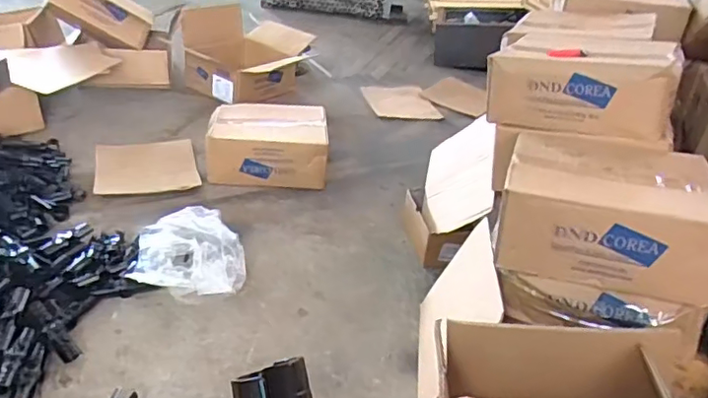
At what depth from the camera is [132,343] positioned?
3.550ft

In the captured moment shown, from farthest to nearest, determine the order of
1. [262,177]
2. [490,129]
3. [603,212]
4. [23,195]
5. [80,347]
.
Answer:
[262,177]
[23,195]
[490,129]
[80,347]
[603,212]

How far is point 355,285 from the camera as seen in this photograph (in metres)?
1.31

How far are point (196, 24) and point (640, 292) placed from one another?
1.97 meters

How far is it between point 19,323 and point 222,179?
0.70 meters

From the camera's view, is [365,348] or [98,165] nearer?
[365,348]

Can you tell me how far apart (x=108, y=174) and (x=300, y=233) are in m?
0.56

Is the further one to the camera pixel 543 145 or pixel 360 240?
pixel 360 240

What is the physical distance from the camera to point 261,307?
116.8 centimetres

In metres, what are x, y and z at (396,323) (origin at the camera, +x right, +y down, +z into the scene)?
(0.089, 0.258, 1.215)

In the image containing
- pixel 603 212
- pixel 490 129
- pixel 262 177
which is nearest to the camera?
pixel 603 212

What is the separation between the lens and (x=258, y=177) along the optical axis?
1633mm

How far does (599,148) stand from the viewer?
41.81 inches

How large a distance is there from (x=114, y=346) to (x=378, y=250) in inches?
24.39

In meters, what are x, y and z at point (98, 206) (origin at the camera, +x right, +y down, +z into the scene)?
(-0.633, 0.018, 1.454)

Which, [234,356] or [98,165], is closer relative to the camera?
[234,356]

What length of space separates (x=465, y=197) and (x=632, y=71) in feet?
1.42

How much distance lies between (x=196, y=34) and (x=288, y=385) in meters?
2.33

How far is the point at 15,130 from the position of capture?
1.70m

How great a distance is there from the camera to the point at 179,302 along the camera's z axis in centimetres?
117.7

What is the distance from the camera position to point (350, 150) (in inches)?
79.39

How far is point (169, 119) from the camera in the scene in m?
2.02

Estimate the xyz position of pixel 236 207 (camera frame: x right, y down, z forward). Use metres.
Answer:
(-0.314, 0.022, 1.568)
